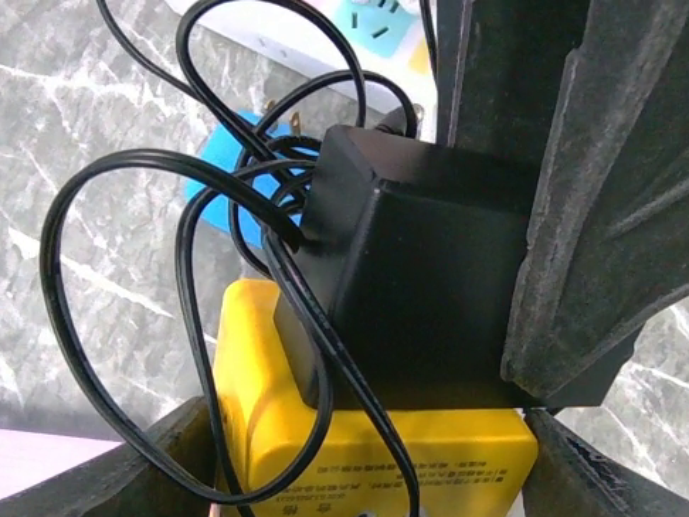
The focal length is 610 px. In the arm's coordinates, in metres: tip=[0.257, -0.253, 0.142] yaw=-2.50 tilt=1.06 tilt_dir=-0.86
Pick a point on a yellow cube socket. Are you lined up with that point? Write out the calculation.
Yellow cube socket: pixel (471, 446)
Spot straight below the gripper: (375, 415)
Error right in the image ≈ 0.023 m
Error up in the image ≈ -0.007 m
Image right, in the arm's axes = (cos(yaw), sin(yaw)) = (cos(-2.50), sin(-2.50)) = (-0.801, -0.598)
Image up, in the arm's axes = (-sin(yaw), cos(yaw)) = (0.598, -0.801)
Move = error right × image right + error up × image up = 0.023 × (-0.801, -0.598) + (-0.007) × (0.598, -0.801) = (-0.023, -0.008) m
New position = tip + move = (0.257, -0.253) + (-0.023, -0.008) = (0.234, -0.261) m
Distance to move = √((-0.023)² + (-0.008)²) = 0.024 m
Lined up (within 0.02 m)? 0.024 ≥ 0.02, so no
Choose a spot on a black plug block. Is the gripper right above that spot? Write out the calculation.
Black plug block: pixel (409, 258)
Spot straight below the gripper: (375, 415)
Error right in the image ≈ 0.013 m
Error up in the image ≈ 0.023 m
Image right, in the arm's axes = (cos(yaw), sin(yaw)) = (cos(-2.50), sin(-2.50)) = (-0.801, -0.598)
Image up, in the arm's axes = (-sin(yaw), cos(yaw)) = (0.598, -0.801)
Move = error right × image right + error up × image up = 0.013 × (-0.801, -0.598) + 0.023 × (0.598, -0.801) = (0.003, -0.026) m
New position = tip + move = (0.257, -0.253) + (0.003, -0.026) = (0.260, -0.279) m
Distance to move = √(0.003² + (-0.026)²) = 0.026 m
Lined up (within 0.02 m)? 0.026 ≥ 0.02, so no
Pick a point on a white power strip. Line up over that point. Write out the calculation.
White power strip: pixel (284, 31)
Spot straight below the gripper: (375, 415)
Error right in the image ≈ -0.061 m
Error up in the image ≈ 0.176 m
Image right, in the arm's axes = (cos(yaw), sin(yaw)) = (cos(-2.50), sin(-2.50)) = (-0.801, -0.598)
Image up, in the arm's axes = (-sin(yaw), cos(yaw)) = (0.598, -0.801)
Move = error right × image right + error up × image up = -0.061 × (-0.801, -0.598) + 0.176 × (0.598, -0.801) = (0.154, -0.104) m
New position = tip + move = (0.257, -0.253) + (0.154, -0.104) = (0.411, -0.357) m
Distance to move = √(0.154² + (-0.104)²) = 0.186 m
Lined up already (within 0.02 m)? 0.186 ≥ 0.02, so no
